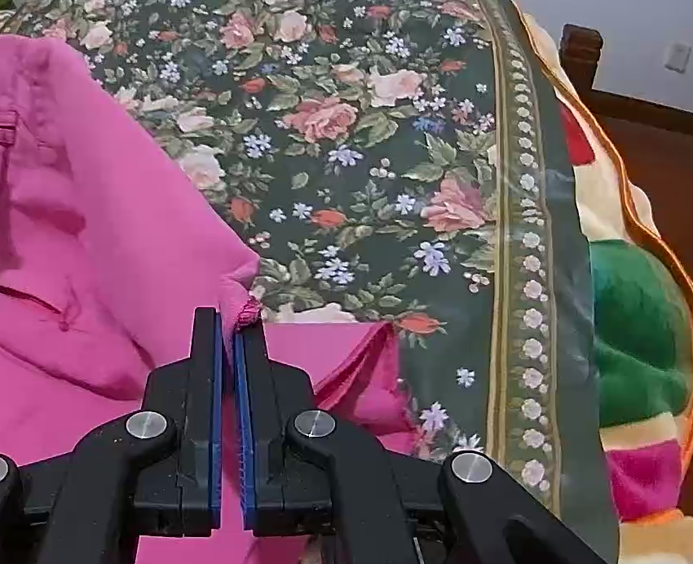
Find the distance between the surface at (630, 285) and the camera. No need to be exact. Don't use digits.
=> twenty-eight centimetres
Depth reading at the surface at (398, 246)? No need to be exact. Don't use digits.
=> thirty-three centimetres
I want to know how far the surface at (562, 207) is from the camera. No need to be exact. Don't use digits.
=> thirty-three centimetres
From the camera's point of view, is the surface at (206, 400) more than 6 centimetres away? Answer yes or no.
=> yes
The surface at (638, 298) and the surface at (282, 548): which one is nearer to the camera?
=> the surface at (282, 548)
What is the distance between the camera and the surface at (479, 326)? No need to be exact. Don't use digits.
=> twenty-seven centimetres
How far would I have to move to get from the surface at (479, 326) to the surface at (398, 246) in a straight line? No need to be exact. Don't use digits.
=> eight centimetres
